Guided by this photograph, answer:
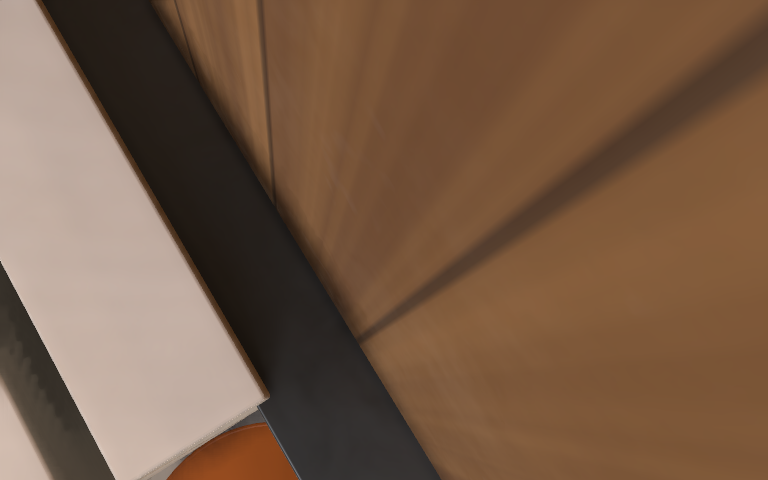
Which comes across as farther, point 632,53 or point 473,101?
point 473,101

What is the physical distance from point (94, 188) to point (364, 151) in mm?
175

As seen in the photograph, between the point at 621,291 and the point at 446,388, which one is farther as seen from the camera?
the point at 446,388

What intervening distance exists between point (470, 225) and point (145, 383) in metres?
0.194

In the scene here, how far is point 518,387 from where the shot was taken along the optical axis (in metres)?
0.150

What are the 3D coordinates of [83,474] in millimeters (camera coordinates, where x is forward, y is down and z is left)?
(274, 111, 142)

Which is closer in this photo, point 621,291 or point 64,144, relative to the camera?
point 621,291

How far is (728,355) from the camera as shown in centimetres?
7.5

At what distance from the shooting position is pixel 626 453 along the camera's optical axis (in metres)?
0.115

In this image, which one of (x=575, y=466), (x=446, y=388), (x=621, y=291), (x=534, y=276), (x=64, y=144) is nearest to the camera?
(x=621, y=291)

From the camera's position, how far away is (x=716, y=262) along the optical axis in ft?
0.226

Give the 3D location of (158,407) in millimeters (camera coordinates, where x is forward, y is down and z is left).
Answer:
(255, 74, 100)

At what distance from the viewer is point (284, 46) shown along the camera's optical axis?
0.577ft

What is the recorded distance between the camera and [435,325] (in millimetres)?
187

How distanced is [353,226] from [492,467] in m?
0.105

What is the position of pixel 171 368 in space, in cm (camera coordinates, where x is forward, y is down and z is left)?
(26.0, 5.8, 9.6)

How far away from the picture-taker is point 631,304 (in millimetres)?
88

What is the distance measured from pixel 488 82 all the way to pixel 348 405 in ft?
0.935

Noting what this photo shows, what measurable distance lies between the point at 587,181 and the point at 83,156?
10.36 inches

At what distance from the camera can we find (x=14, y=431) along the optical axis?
24.4 cm

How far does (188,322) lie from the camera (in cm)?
26.6

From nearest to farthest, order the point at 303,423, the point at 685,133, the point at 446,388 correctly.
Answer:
1. the point at 685,133
2. the point at 446,388
3. the point at 303,423

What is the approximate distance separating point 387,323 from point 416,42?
0.534ft
